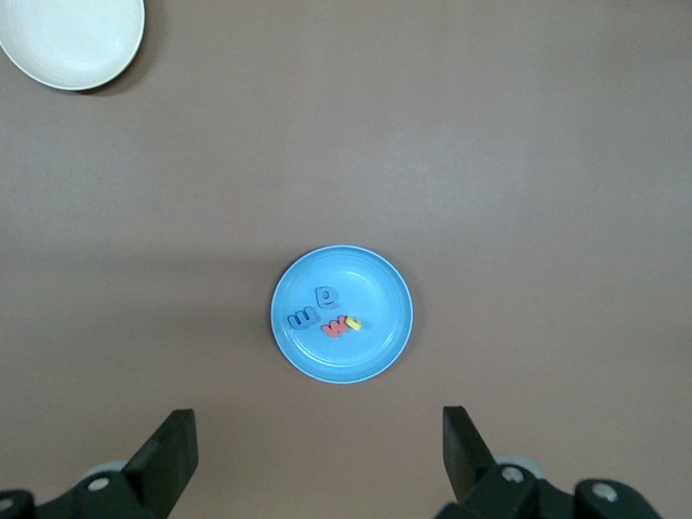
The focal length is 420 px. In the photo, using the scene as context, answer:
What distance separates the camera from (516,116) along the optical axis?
0.575 m

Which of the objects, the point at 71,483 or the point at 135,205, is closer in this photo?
the point at 135,205

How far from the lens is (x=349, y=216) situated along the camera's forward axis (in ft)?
1.937

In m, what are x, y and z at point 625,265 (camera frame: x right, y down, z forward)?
(0.399, 0.006, 0.598)

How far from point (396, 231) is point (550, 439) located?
39.4 centimetres

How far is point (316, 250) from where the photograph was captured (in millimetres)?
569

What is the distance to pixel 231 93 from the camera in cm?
57.1

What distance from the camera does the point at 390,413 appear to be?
62.3 cm

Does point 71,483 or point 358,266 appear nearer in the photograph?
point 358,266

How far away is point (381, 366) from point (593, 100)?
0.472 m

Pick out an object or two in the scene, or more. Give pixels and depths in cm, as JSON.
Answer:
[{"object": "blue plate", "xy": [378, 293], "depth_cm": 59.9}, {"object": "cream-white plate", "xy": [64, 38], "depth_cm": 55.6}]

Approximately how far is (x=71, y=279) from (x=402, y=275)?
1.565 feet

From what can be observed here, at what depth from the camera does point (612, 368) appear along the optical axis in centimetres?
61.5

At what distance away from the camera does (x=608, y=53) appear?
56.6cm

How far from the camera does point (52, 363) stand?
613 millimetres

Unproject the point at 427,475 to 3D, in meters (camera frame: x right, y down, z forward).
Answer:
(0.121, 0.326, 0.634)

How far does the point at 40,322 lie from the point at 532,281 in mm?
718
